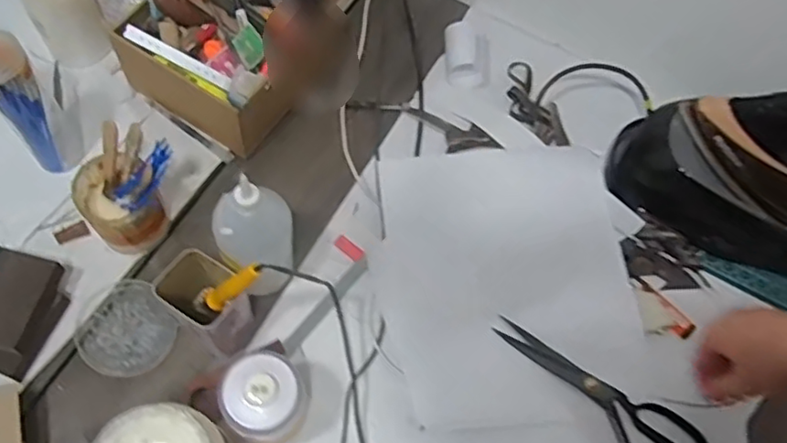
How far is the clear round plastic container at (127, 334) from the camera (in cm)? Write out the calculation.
Edge pixels: (81, 359), (153, 287)
Real size ≈ 11.2 cm
Apparent size = √((153 − 81)² + (359 − 287)²) = 102 px
Focal length ≈ 610 px
Distance from the camera = focal length × real size / apparent size = 610 × 11.2 / 102 = 67.0 cm
